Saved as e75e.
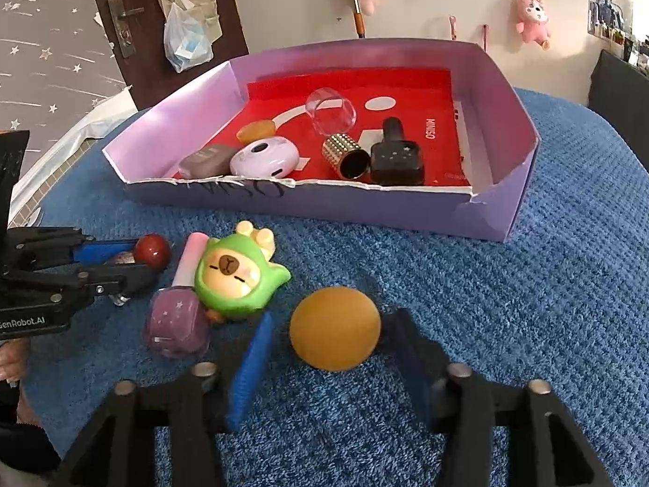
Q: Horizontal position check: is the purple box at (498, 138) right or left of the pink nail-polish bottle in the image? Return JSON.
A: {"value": "right"}
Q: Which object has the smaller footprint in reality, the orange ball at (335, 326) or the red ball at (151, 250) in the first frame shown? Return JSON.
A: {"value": "red ball"}
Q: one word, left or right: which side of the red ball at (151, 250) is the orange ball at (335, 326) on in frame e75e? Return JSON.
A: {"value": "right"}
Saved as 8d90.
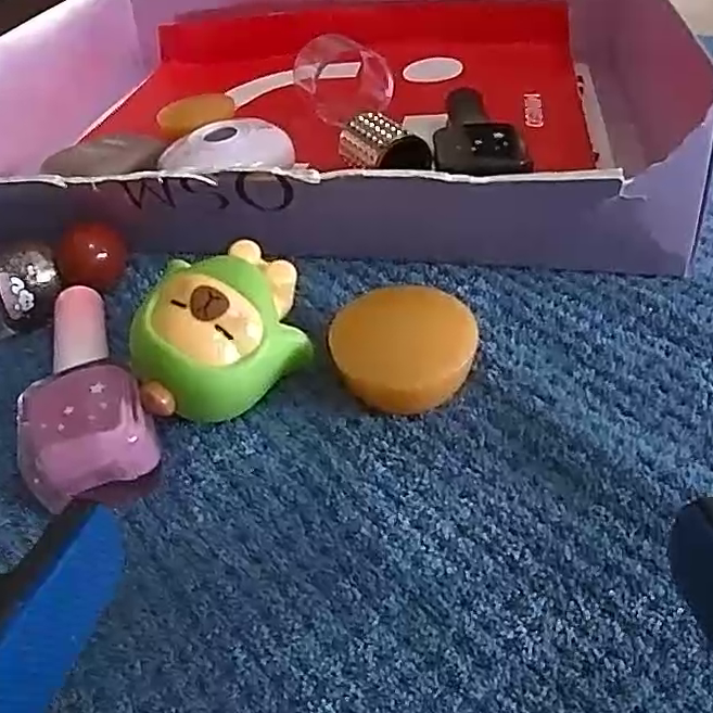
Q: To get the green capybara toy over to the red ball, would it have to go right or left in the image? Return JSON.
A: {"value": "left"}
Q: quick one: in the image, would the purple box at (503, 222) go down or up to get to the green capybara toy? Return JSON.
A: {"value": "down"}
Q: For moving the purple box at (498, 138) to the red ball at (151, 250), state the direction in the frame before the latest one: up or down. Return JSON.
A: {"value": "down"}
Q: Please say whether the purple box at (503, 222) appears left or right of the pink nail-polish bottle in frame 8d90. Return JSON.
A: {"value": "right"}
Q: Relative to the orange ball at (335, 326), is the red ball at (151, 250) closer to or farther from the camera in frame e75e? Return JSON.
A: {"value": "farther"}
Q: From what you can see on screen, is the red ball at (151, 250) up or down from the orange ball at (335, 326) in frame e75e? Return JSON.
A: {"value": "up"}
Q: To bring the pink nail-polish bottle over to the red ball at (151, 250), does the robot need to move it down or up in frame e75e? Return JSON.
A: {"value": "up"}
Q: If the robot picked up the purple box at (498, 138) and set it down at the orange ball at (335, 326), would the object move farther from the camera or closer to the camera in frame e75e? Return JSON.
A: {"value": "closer"}
